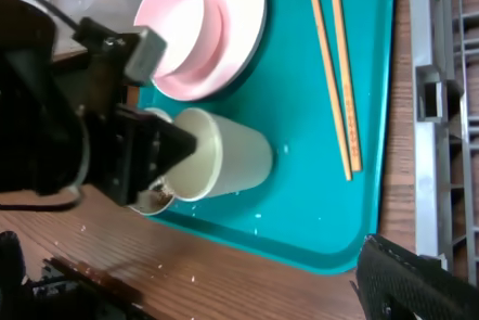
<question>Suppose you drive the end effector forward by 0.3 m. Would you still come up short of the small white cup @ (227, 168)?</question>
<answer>Nope</answer>
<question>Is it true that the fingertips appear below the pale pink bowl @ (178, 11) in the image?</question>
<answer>Yep.</answer>
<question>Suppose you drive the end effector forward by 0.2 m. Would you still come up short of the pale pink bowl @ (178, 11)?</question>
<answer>Yep</answer>
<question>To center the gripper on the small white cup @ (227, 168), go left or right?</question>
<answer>Easy: right.</answer>
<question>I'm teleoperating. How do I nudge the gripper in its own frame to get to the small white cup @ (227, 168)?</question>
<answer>The gripper should go 0.030 m right, 0.081 m down and 0.174 m forward.</answer>
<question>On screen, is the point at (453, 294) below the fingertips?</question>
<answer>Yep.</answer>
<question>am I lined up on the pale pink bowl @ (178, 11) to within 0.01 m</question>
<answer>Nope</answer>
